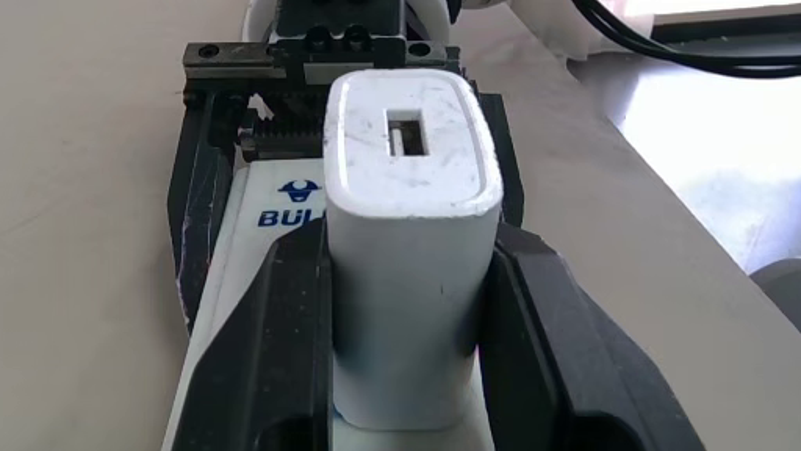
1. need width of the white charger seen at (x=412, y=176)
2.1 centimeters
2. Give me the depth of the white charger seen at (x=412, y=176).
8.1 centimeters
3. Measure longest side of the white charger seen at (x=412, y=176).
5.8 centimeters
